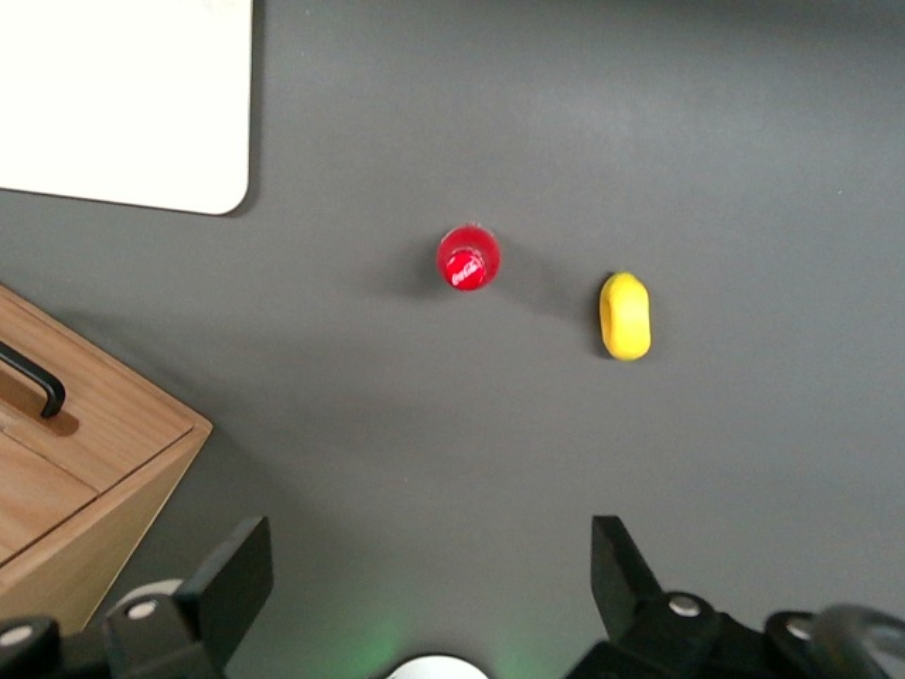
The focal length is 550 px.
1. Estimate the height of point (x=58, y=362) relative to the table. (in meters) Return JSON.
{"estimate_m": 0.056}
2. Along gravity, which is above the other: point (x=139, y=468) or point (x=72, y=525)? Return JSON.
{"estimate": "point (x=72, y=525)"}
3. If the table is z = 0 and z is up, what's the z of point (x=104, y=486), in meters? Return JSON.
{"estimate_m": 0.158}
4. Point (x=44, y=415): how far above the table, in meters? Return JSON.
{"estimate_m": 0.130}
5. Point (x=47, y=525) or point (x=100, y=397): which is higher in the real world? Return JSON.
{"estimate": "point (x=47, y=525)"}
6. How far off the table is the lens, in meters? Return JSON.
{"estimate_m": 0.546}
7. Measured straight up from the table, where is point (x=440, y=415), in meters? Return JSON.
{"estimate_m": 0.000}
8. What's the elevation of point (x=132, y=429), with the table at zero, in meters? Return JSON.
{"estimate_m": 0.081}
